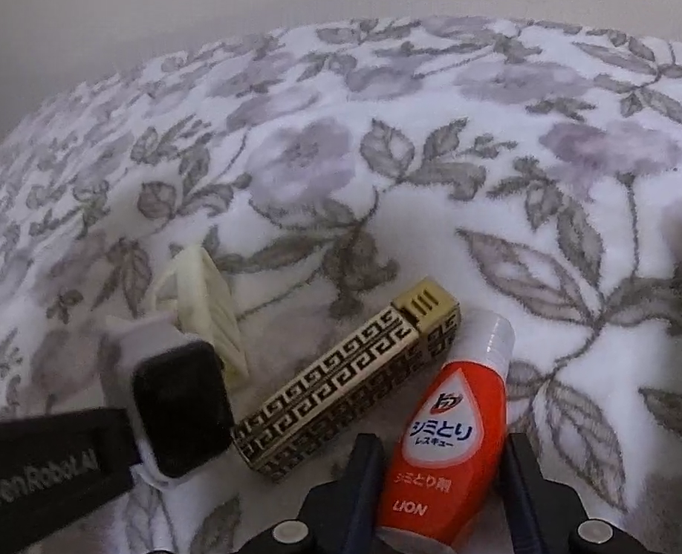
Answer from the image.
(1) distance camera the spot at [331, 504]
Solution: 3.4 in
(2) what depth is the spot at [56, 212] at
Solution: 12.2 in
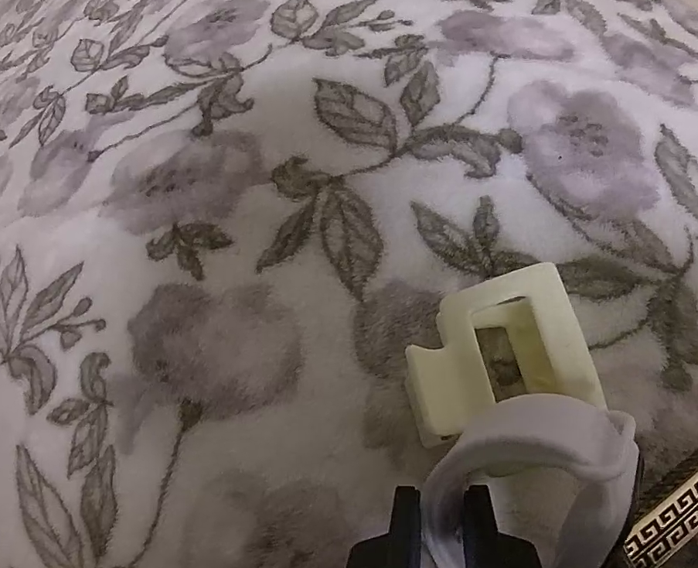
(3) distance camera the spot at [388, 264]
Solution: 6.1 in
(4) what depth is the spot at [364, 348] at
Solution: 5.6 in
